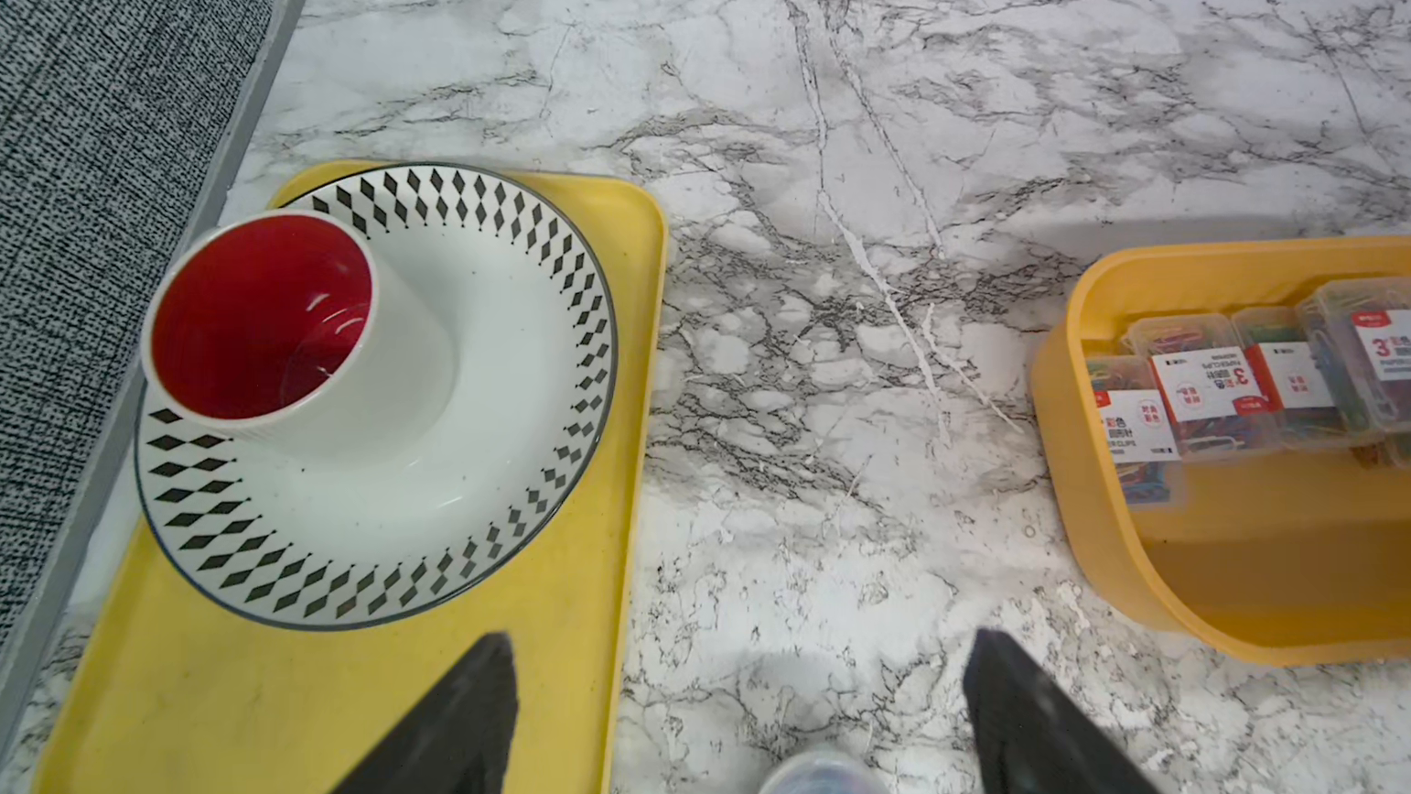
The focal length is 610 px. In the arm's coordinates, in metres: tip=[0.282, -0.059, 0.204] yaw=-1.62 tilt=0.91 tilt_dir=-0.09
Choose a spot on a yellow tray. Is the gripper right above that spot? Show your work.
Yellow tray: at (217, 720)
Going straight down, the gripper lands at: (710, 636)
Offset right in the image ≈ -0.201 m
Offset up in the image ≈ -0.029 m
Image right, in the arm's axes = (cos(yaw), sin(yaw)) = (cos(-1.62), sin(-1.62)) = (-0.049, -0.999)
Image up, in the arm's axes = (-sin(yaw), cos(yaw)) = (0.999, -0.049)
Move = offset right · image right + offset up · image up = -0.201 · (-0.049, -0.999) + (-0.029) · (0.999, -0.049) = (-0.019, 0.202) m
New position = tip + move = (0.282, -0.059) + (-0.019, 0.202) = (0.263, 0.143) m
Length of the move = √((-0.019)² + 0.202²) = 0.203 m
Lined up (within 0.02 m)? 0.203 ≥ 0.02, so no
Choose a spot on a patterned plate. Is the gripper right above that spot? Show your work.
Patterned plate: at (315, 548)
Going straight down, the gripper lands at: (710, 636)
Offset right in the image ≈ -0.170 m
Offset up in the image ≈ 0.032 m
Image right, in the arm's axes = (cos(yaw), sin(yaw)) = (cos(-1.62), sin(-1.62)) = (-0.049, -0.999)
Image up, in the arm's axes = (-sin(yaw), cos(yaw)) = (0.999, -0.049)
Move = offset right · image right + offset up · image up = -0.170 · (-0.049, -0.999) + 0.032 · (0.999, -0.049) = (0.040, 0.168) m
New position = tip + move = (0.282, -0.059) + (0.040, 0.168) = (0.322, 0.109) m
Length of the move = √(0.040² + 0.168²) = 0.173 m
Lined up (within 0.02 m)? 0.173 ≥ 0.02, so no
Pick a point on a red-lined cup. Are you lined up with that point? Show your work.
Red-lined cup: at (296, 350)
Going straight down, the gripper lands at: (710, 636)
Offset right in the image ≈ -0.189 m
Offset up in the image ≈ 0.109 m
Image right, in the arm's axes = (cos(yaw), sin(yaw)) = (cos(-1.62), sin(-1.62)) = (-0.049, -0.999)
Image up, in the arm's axes = (-sin(yaw), cos(yaw)) = (0.999, -0.049)
Move = offset right · image right + offset up · image up = -0.189 · (-0.049, -0.999) + 0.109 · (0.999, -0.049) = (0.118, 0.183) m
New position = tip + move = (0.282, -0.059) + (0.118, 0.183) = (0.400, 0.124) m
Length of the move = √(0.118² + 0.183²) = 0.218 m
Lined up (within 0.02 m)? 0.218 ≥ 0.02, so no
